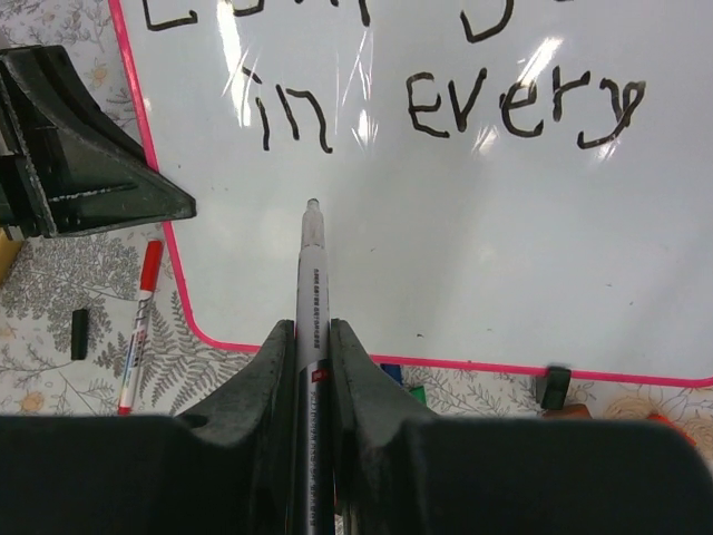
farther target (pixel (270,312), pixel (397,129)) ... Pixel (270,312).
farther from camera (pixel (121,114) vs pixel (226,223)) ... Pixel (121,114).
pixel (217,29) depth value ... 0.226 m.
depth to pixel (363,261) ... 0.289 m.
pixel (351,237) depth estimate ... 0.281 m.
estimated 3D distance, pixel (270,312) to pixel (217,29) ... 0.172 m.
